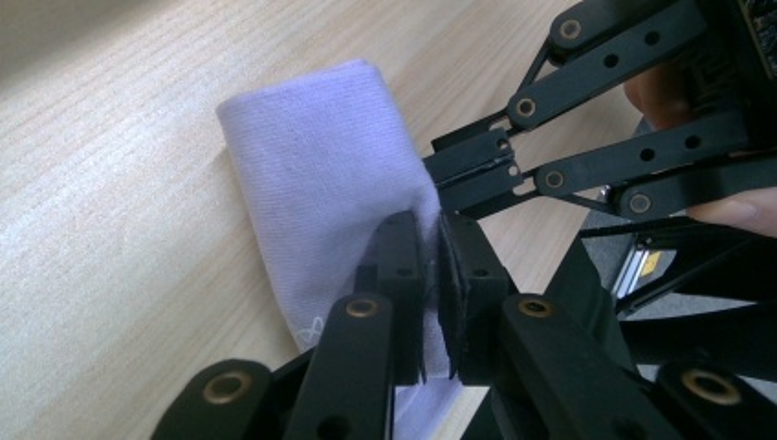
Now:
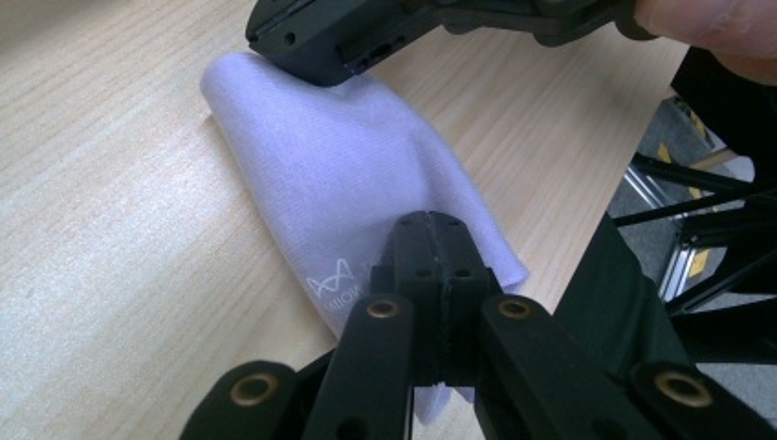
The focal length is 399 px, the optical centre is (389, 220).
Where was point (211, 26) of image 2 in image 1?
[211, 57]
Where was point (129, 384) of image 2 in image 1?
[122, 413]
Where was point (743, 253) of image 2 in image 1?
[689, 258]
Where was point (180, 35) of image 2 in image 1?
[179, 66]
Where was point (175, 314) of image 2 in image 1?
[168, 345]
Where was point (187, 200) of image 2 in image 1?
[183, 234]
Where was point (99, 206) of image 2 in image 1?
[95, 240]
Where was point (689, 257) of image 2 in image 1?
[643, 257]
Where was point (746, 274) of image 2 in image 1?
[691, 277]
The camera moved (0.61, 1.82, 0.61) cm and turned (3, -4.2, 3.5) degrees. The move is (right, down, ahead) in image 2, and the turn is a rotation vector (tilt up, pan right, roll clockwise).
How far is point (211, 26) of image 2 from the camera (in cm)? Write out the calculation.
Match in image 1: (211, 57)
Lens distortion: small
With the camera's turn undone = (211, 57) rotated by (-3, 4.2, -3.5) degrees = (240, 95)
Parallax in y = 95 - 26 = 69 px
Pixels from centre = 95 - 220 = -125 px
Depth = (focal length × move down - pixels from centre × move ahead) / parallax = (399 × 1.82 - (-125) × 0.61) / 69 = (726.18 - (-76.25)) / 69 = 802.43 / 69 = 11.6 cm
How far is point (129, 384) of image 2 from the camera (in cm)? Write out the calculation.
Match in image 1: (122, 413)
Lens distortion: small
With the camera's turn undone = (122, 413) rotated by (-3, 4.2, -3.5) degrees = (168, 445)
Parallax in y = 445 - 384 = 61 px
Pixels from centre = 445 - 220 = 225 px
Depth = (focal length × move down - pixels from centre × move ahead) / parallax = (399 × 1.82 - 225 × 0.61) / 61 = (726.18 - 137.25) / 61 = 588.93 / 61 = 9.7 cm
